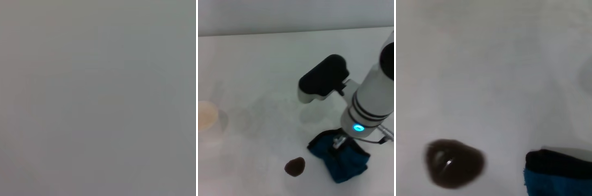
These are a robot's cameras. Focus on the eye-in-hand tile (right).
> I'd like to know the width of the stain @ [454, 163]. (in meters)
0.047
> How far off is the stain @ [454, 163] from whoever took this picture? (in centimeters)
20.1
